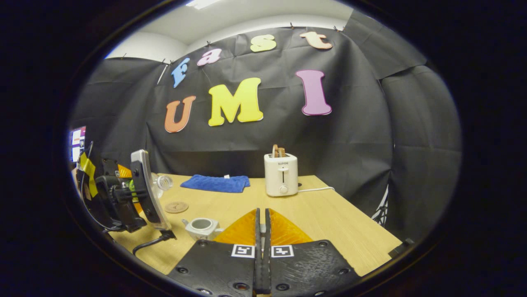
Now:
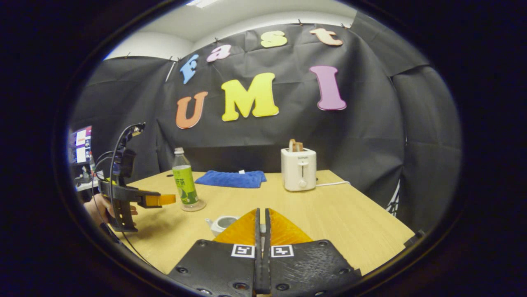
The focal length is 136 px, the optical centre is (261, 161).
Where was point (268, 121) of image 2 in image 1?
[252, 126]
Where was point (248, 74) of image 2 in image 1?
[235, 79]
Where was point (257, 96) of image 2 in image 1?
[242, 101]
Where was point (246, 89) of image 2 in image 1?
[232, 94]
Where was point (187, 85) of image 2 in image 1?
[177, 88]
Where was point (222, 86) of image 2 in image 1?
[209, 91]
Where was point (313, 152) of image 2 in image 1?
[295, 158]
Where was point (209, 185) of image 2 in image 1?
[193, 188]
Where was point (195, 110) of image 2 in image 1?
[183, 114]
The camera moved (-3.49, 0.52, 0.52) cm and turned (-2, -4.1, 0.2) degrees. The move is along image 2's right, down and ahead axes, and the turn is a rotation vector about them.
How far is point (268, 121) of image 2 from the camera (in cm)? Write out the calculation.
In image 1: (252, 126)
Lens distortion: too large to triangulate
Depth ≈ 72.9 cm
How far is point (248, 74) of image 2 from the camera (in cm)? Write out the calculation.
In image 1: (235, 79)
Lens distortion: too large to triangulate
Depth ≈ 71.5 cm
